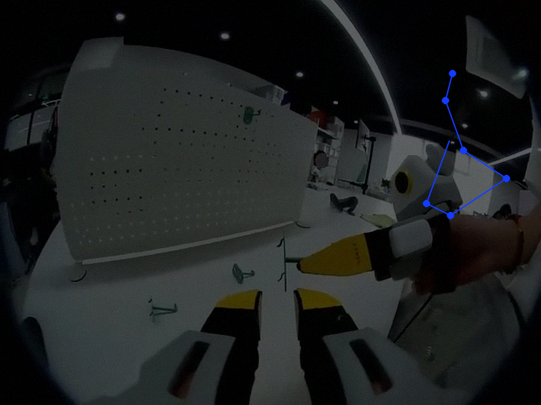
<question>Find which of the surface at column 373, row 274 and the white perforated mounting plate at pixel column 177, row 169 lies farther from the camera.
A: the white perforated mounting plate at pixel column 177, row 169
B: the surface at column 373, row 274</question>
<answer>B</answer>
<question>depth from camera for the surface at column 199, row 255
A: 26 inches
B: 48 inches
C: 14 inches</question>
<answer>C</answer>
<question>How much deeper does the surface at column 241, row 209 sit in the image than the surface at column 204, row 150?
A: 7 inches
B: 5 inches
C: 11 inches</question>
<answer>B</answer>
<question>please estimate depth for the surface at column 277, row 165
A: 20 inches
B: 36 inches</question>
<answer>A</answer>
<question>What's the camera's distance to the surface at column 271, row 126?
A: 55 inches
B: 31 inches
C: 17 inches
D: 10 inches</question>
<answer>C</answer>
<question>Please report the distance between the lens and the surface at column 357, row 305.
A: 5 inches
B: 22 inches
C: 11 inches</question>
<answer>C</answer>
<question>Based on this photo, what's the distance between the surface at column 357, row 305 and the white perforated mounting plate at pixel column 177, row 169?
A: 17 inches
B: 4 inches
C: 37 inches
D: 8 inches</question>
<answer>A</answer>
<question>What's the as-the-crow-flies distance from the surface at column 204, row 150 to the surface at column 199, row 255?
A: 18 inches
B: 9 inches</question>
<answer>B</answer>
